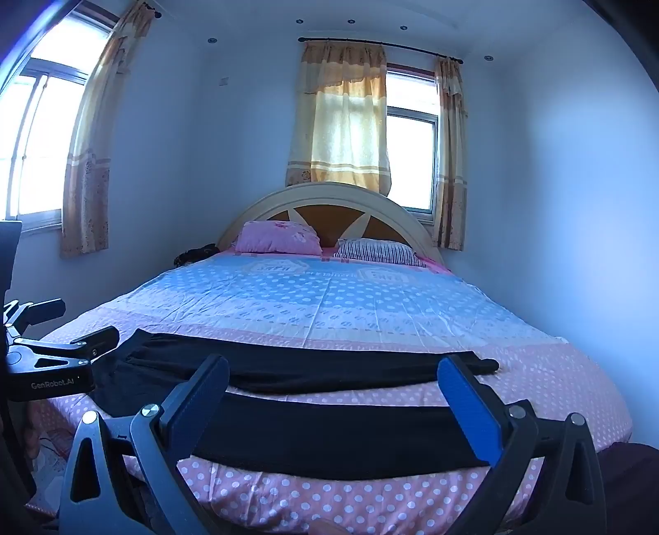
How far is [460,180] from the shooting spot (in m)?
1.812

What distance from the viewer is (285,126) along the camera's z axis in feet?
6.142

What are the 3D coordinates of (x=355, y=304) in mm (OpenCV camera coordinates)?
(77, 72, 842)

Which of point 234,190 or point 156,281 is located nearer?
point 156,281

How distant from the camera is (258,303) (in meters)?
0.781

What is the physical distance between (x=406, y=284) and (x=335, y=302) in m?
0.455

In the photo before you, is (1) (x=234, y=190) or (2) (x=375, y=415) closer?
(2) (x=375, y=415)

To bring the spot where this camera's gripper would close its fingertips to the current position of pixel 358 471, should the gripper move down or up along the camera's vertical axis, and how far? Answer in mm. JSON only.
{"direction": "down", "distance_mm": 194}

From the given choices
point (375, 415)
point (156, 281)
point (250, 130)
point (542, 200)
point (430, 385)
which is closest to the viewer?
point (375, 415)

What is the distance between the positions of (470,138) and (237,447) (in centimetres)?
255.1

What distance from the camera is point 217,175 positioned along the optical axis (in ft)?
6.523

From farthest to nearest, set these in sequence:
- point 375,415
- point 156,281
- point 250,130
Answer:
point 250,130, point 156,281, point 375,415

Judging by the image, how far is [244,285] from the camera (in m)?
0.968

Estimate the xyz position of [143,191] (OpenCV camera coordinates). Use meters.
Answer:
(-1.508, -0.731, 1.502)

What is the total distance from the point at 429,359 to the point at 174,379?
0.519 metres

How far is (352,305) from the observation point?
831 mm

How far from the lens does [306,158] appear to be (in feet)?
6.280

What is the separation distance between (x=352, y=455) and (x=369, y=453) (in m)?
0.022

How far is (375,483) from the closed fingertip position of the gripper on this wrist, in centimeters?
23.5

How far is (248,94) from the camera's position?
1783 millimetres

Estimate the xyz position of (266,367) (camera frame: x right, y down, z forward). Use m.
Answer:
(-0.125, 0.159, 0.448)

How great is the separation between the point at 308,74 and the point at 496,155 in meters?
1.881

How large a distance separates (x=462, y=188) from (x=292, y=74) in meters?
1.853

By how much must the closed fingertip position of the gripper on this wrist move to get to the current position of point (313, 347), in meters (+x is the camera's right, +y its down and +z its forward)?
(-0.045, 0.110, 0.428)

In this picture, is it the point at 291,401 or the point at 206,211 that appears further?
the point at 206,211

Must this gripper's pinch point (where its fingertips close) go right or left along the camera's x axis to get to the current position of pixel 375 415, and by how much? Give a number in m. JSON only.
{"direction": "right", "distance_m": 0.064}

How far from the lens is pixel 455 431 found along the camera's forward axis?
288 millimetres
